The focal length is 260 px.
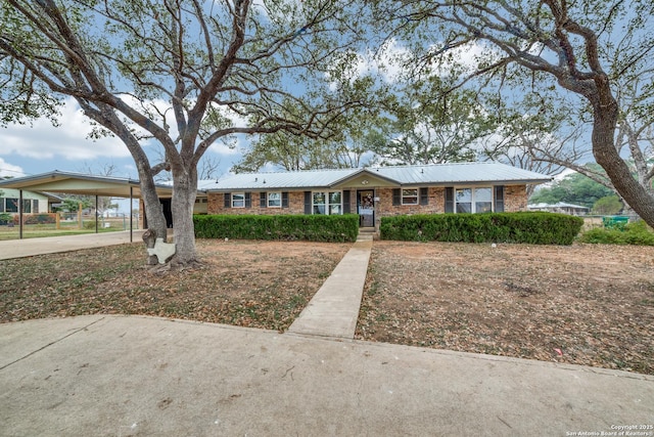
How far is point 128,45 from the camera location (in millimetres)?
6391

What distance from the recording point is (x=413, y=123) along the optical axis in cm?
787

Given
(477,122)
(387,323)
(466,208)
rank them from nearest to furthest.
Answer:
(387,323) → (466,208) → (477,122)

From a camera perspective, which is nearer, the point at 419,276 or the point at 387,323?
the point at 387,323

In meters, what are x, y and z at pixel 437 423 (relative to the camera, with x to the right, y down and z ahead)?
(0.78, 1.44, 1.82)

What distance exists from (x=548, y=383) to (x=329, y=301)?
2.75m

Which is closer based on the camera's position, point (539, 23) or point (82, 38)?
point (539, 23)

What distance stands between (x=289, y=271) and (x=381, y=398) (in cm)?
448

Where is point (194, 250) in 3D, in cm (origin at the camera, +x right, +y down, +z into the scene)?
(-345, 83, 671)

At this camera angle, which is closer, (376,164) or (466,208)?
(466,208)

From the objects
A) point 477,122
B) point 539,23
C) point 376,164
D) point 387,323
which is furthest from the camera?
point 376,164

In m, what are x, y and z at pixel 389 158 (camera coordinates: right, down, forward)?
(6.47, -6.21, 26.50)

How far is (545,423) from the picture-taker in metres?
1.82

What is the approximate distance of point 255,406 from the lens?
1.97m

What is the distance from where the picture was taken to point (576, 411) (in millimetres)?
1921

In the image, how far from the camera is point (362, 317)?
3.67m

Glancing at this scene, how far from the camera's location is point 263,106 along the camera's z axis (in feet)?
28.5

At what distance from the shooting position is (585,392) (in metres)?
2.12

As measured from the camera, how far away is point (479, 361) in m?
2.56

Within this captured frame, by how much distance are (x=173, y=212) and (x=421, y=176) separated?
42.4 feet

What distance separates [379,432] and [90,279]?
6758 mm

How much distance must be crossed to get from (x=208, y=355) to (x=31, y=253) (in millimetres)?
11007

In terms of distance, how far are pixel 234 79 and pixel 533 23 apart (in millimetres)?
8030
